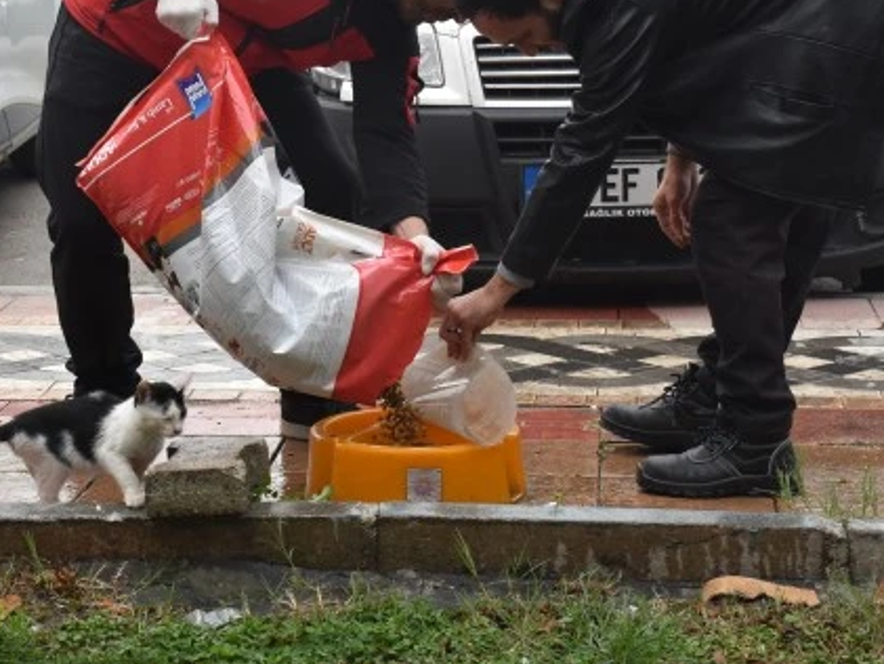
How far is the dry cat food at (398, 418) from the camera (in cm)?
497.3
